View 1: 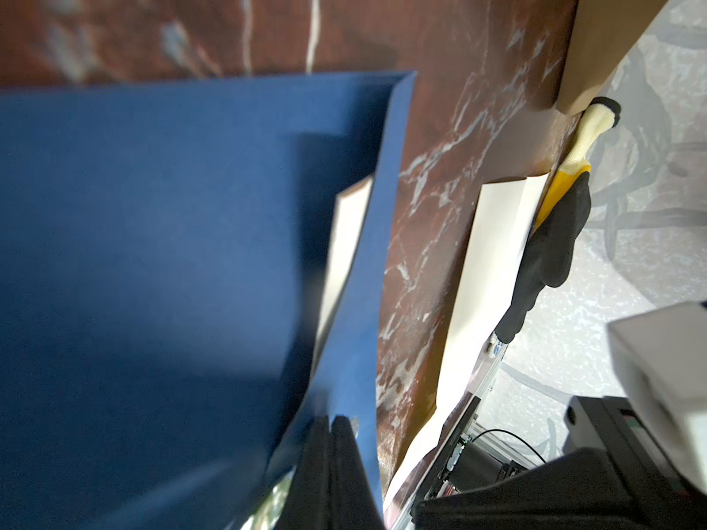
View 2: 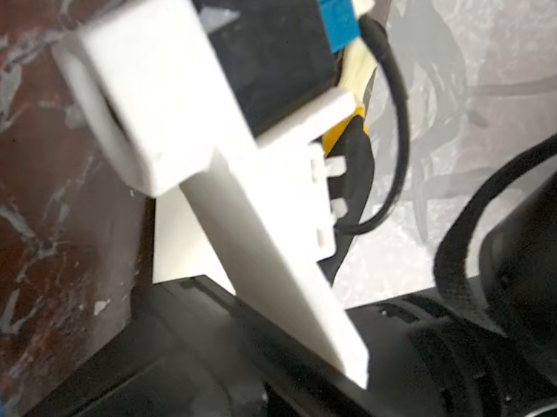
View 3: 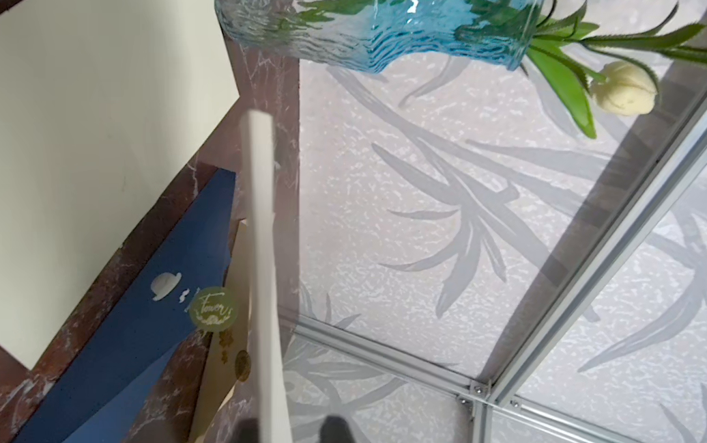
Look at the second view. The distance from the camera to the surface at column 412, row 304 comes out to 164mm.
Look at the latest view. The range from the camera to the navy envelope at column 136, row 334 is 260mm.
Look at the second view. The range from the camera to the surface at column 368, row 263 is 687mm.
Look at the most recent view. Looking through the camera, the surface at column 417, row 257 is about 742mm away.
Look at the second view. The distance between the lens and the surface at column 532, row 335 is 135mm.
